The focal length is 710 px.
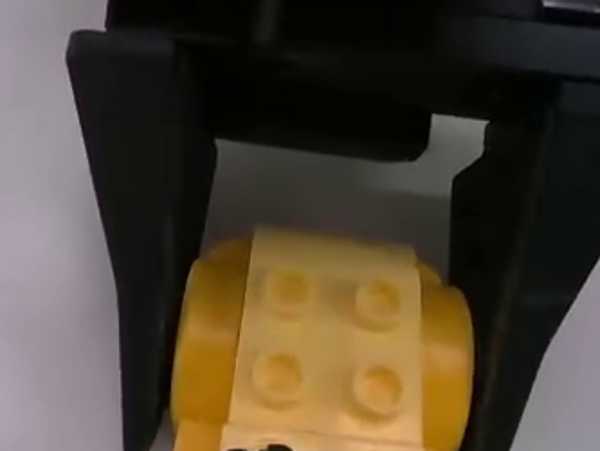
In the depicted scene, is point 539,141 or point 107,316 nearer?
point 539,141

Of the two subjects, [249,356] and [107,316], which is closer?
[249,356]

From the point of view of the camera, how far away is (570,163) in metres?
0.12

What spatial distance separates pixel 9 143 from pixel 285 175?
7.7cm

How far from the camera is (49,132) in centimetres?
19.4

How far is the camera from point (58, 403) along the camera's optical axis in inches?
5.92

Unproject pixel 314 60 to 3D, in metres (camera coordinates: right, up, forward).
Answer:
(0.002, 0.028, 0.122)

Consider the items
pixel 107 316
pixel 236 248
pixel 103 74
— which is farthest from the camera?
pixel 107 316

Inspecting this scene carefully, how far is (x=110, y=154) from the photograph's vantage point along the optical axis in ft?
0.40

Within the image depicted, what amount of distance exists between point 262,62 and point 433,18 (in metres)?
0.03

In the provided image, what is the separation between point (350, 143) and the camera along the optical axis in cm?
16.0

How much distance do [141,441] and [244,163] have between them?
0.09 metres

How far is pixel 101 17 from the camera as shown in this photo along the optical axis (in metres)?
0.22

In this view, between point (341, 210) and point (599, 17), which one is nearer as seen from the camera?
point (599, 17)

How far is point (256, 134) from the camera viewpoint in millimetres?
157

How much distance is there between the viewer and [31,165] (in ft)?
0.61

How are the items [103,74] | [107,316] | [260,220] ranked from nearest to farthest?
[103,74] → [107,316] → [260,220]

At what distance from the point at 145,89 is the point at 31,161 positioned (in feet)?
0.28

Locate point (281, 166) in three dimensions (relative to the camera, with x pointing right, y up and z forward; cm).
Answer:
(-0.5, 1.6, 19.5)

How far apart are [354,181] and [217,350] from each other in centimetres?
8.4

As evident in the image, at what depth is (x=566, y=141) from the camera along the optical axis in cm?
11.9

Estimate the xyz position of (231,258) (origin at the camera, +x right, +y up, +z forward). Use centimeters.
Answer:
(-1.4, -0.7, 13.7)
